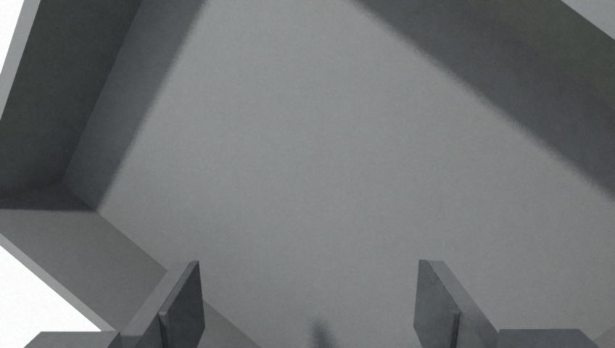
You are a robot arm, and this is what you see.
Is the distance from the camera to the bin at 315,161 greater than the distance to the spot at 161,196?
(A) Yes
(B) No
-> B
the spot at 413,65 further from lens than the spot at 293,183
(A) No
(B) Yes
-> A
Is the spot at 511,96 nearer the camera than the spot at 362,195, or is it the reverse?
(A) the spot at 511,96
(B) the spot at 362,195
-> A
